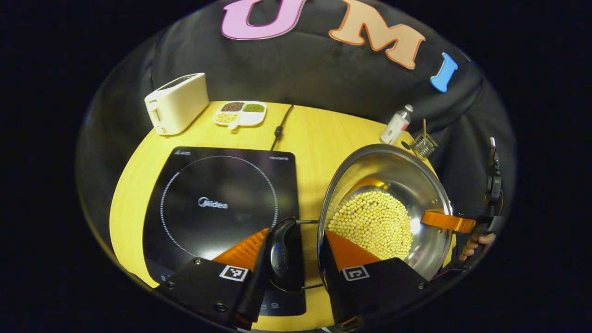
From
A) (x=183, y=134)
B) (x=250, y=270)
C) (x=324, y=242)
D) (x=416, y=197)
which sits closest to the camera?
(x=250, y=270)

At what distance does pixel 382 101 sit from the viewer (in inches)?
17.64

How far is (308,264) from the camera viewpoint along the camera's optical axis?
0.18 metres

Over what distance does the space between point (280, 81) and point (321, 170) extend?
0.36 meters

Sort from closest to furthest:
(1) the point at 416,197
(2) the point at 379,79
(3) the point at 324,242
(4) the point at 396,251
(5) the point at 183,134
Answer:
(3) the point at 324,242 < (4) the point at 396,251 < (1) the point at 416,197 < (5) the point at 183,134 < (2) the point at 379,79

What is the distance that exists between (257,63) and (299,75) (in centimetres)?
14.1

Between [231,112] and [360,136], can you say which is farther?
[360,136]

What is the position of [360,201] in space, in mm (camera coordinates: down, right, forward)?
(55, 96, 203)

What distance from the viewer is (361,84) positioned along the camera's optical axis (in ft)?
1.29

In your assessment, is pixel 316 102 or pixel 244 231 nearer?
pixel 244 231

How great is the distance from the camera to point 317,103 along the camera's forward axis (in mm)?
485

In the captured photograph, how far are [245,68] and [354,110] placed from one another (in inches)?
17.09

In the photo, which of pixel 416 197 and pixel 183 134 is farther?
pixel 183 134

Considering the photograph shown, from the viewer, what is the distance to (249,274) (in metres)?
0.06

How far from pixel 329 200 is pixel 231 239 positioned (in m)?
0.15

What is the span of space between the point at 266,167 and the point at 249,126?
19.7cm

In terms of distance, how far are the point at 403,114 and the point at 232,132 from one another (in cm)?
51.0

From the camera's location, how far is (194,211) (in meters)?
0.18

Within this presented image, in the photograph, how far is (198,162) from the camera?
22.9 cm

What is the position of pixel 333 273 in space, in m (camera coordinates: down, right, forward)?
(0.075, 0.023, 0.069)

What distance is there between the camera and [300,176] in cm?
30.2

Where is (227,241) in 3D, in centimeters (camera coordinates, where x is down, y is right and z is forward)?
(11.2, -9.5, 16.5)

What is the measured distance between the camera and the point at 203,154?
242 millimetres
